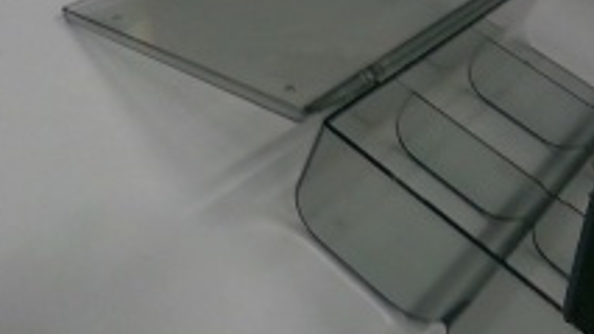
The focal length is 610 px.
The compartment box at [517, 210] and the spot at [177, 173] sit about 12.6 centimeters from each other.
Between the spot at [76, 107] and the spot at [547, 15], the one more in the foreground is the spot at [76, 107].
The direct distance between the spot at [547, 15] and the spot at [71, 118] works out to 21.8 centimeters.
Of the compartment box at [517, 210] and the spot at [366, 87], the camera is closer to the spot at [366, 87].
The z-distance from the camera to the spot at [177, 173] is 20.1 centimeters.
